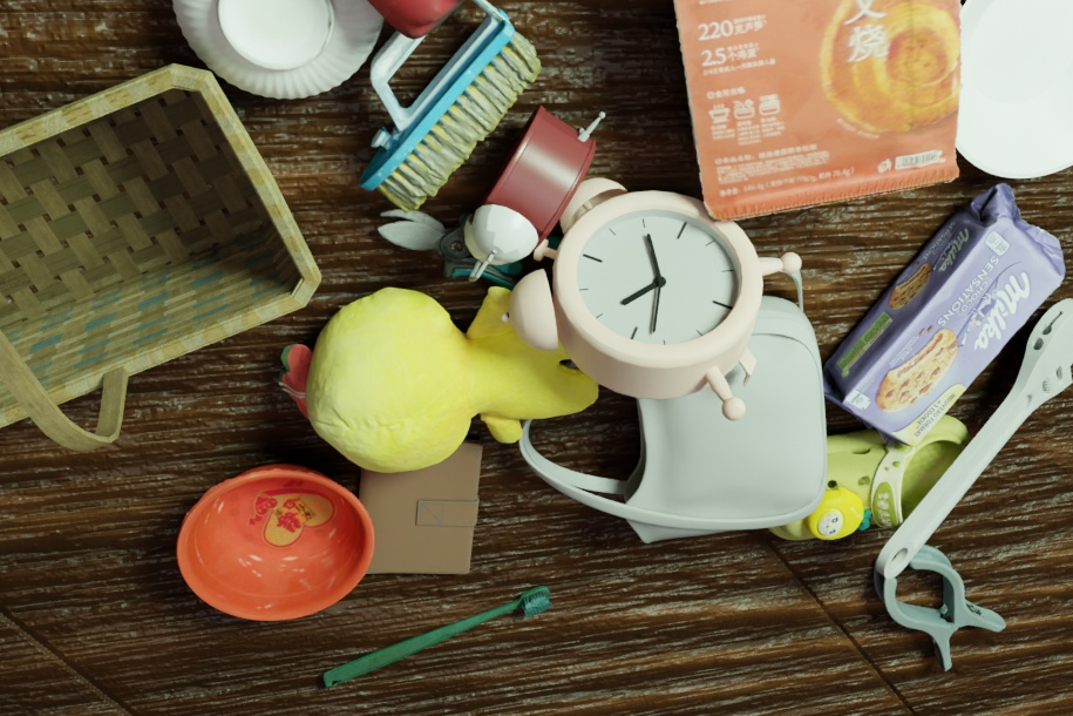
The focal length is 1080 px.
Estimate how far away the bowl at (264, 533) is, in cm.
76.2
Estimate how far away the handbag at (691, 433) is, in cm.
78.8
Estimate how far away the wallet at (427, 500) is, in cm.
80.3
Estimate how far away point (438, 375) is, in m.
0.67
